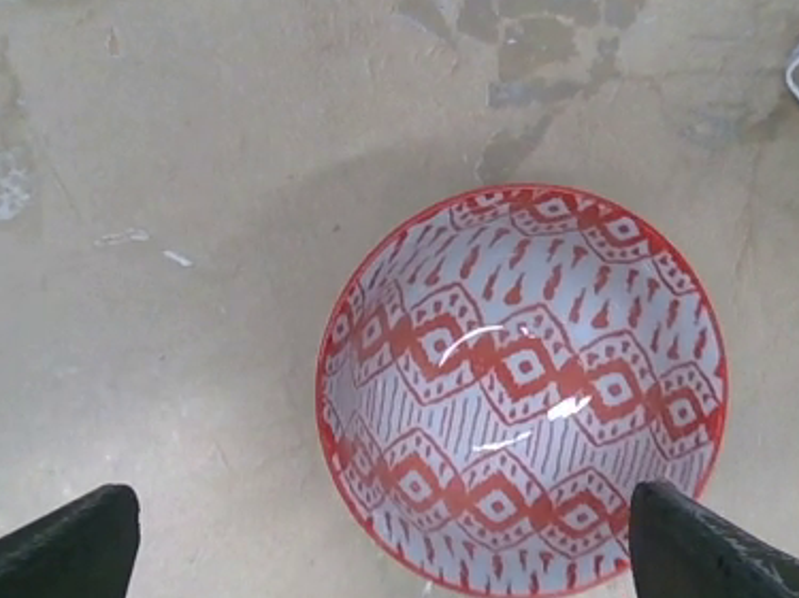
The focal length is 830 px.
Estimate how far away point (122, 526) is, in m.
0.139
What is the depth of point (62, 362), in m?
0.273
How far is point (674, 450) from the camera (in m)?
0.256
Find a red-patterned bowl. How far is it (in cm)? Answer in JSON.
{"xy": [520, 388], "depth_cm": 28.2}
